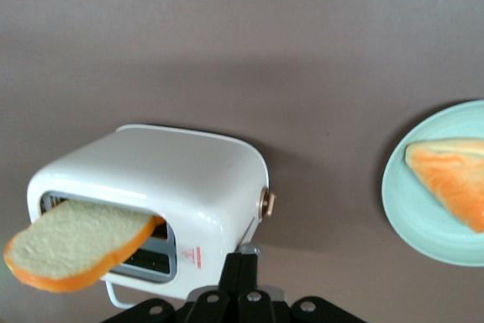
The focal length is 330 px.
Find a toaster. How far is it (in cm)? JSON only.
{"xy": [202, 181], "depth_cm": 30.6}
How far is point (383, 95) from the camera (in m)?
0.358
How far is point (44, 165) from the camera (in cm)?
51.3
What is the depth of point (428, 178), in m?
0.349
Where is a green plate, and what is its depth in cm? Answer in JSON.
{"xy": [418, 219], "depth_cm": 38.9}
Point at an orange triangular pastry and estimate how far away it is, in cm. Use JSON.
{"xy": [475, 177], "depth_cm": 32.7}
